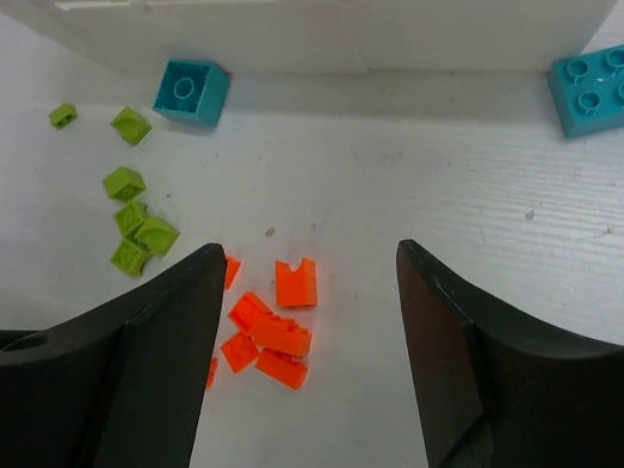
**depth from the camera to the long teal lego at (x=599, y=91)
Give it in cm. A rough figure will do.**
20 cm.

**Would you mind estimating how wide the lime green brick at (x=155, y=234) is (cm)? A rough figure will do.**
2 cm.

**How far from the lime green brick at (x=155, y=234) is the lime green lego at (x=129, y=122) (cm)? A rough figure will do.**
8 cm.

